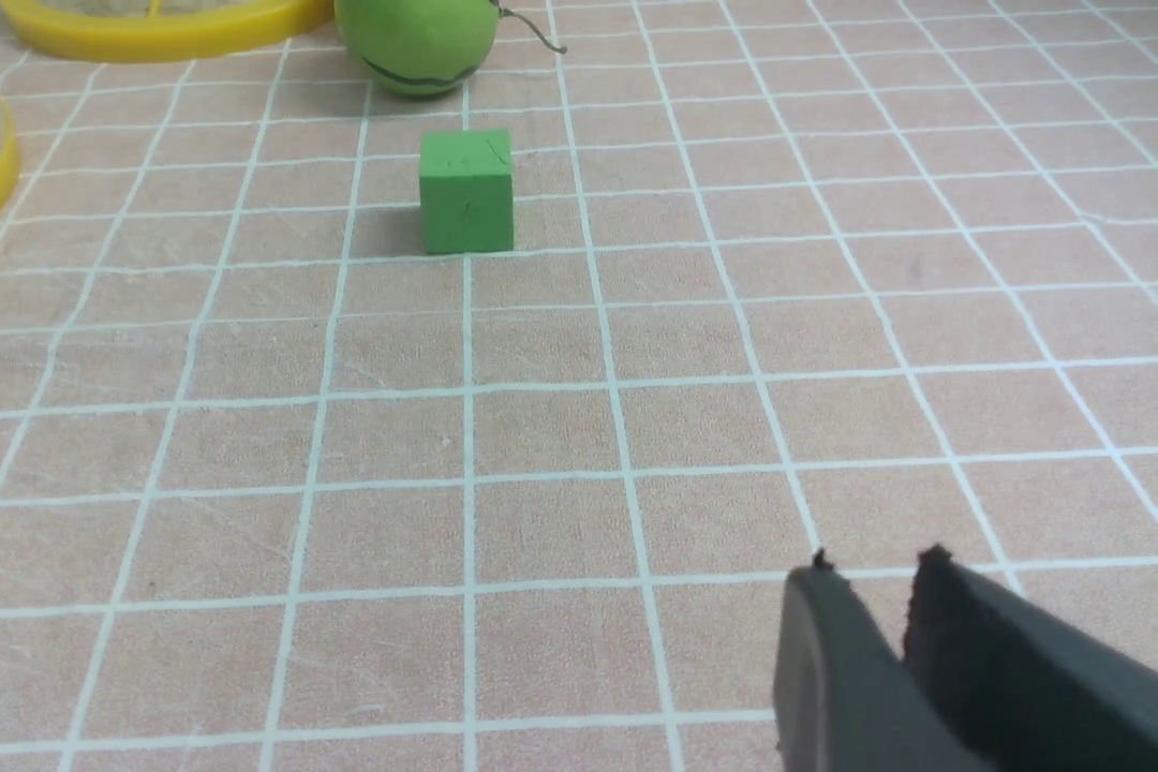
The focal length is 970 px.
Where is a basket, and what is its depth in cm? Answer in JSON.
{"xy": [98, 33], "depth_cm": 51.5}
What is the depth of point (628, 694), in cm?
24.1
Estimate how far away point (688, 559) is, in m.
0.271
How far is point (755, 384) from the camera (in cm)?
32.0
